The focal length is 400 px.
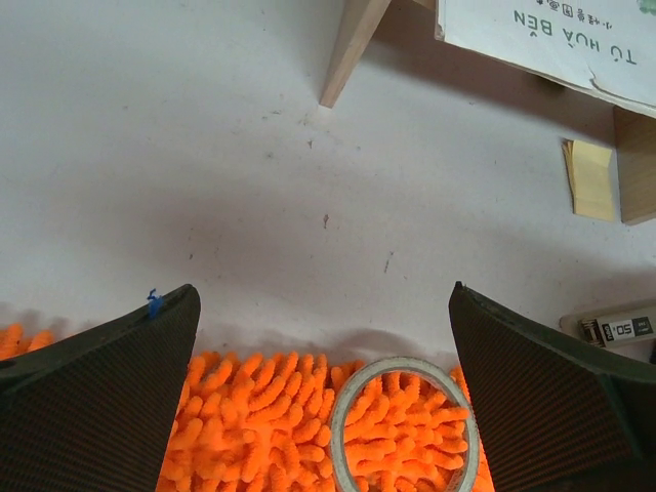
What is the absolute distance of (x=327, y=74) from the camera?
13.14 inches

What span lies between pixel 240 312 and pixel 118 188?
112 millimetres

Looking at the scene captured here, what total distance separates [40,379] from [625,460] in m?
0.098

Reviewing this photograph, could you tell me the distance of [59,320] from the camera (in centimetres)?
22.7

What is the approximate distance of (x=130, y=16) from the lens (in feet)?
0.964

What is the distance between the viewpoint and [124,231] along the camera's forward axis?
251 millimetres

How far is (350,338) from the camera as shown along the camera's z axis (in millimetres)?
277

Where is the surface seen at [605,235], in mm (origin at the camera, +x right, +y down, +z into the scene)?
(267, -10, 384)

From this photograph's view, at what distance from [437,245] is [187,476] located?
0.755 ft

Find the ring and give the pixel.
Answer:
(405, 424)

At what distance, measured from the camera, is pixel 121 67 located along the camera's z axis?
281 mm

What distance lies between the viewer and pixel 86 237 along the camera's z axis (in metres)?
0.243

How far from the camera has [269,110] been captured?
307 millimetres

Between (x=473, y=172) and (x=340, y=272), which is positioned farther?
(x=473, y=172)

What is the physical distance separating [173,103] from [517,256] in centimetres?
29.9

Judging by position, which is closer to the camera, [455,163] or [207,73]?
[207,73]

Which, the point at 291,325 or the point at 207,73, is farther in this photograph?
the point at 207,73

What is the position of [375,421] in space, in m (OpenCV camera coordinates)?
(0.027, 0.100, 0.229)
